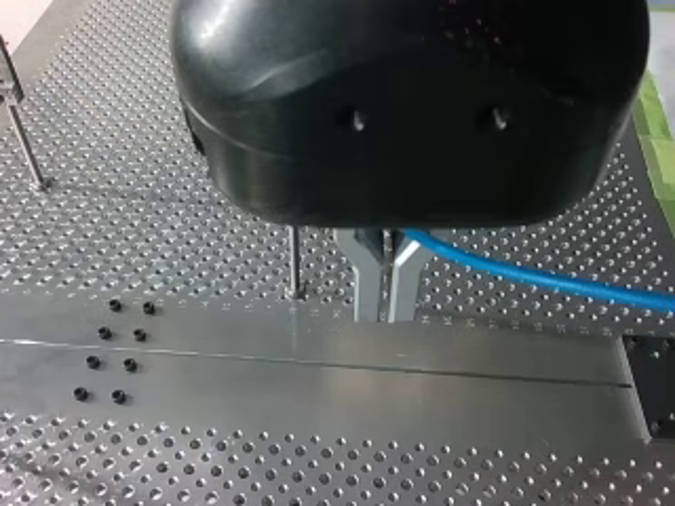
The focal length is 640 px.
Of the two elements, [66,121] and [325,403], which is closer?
[325,403]

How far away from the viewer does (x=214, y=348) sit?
0.544 meters

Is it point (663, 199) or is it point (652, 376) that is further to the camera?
point (663, 199)

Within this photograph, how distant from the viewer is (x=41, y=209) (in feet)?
2.145

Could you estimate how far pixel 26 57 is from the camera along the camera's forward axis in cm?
84.7

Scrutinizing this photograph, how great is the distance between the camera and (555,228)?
0.661 meters

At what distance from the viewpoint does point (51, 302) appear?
1.877 feet

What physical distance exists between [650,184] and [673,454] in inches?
13.16

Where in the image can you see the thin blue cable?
(557, 279)

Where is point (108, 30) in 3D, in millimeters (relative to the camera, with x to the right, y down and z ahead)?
(-319, -310, 903)

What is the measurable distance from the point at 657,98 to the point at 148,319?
69.0cm

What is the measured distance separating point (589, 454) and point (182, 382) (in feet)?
1.064

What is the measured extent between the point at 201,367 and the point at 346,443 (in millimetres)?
138

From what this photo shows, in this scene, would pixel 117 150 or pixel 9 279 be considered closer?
pixel 9 279

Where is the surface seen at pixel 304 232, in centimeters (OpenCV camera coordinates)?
(-3.3, -2.0, 64.6)

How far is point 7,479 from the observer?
1.510ft

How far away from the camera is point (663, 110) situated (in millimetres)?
819

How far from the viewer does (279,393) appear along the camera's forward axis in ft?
1.698
